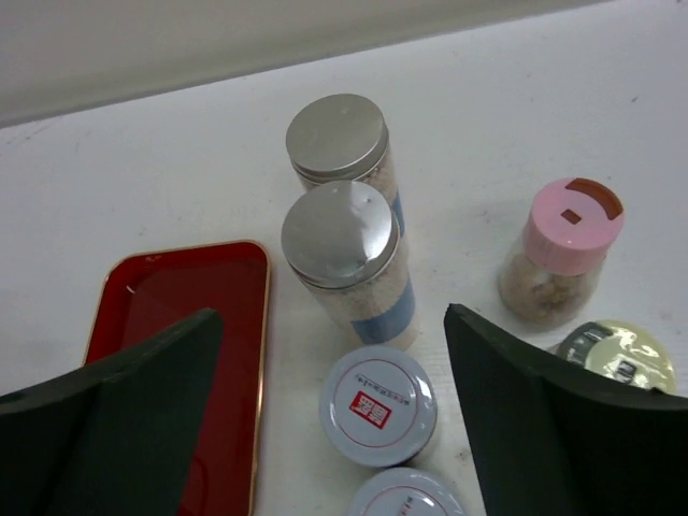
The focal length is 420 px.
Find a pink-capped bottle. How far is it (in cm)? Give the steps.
Location: (553, 266)
Endpoints: (523, 233), (600, 268)
Apparent span = sqrt((600 - 523)**2 + (268 - 233)**2) = 85 px
Physical span ~ 4.8 cm
Depth = focal length * physical span / apparent span = 420 * 4.8 / 85 = 23.7 cm
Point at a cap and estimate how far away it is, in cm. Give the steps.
Location: (574, 225)
Endpoints: (558, 273), (589, 179)
Apparent span = sqrt((589 - 558)**2 + (273 - 179)**2) = 99 px
Physical span ~ 5.5 cm
Depth = focal length * physical span / apparent span = 420 * 5.5 / 99 = 23.3 cm
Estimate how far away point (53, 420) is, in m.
0.066
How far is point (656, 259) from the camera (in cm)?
31.3
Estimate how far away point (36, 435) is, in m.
0.062
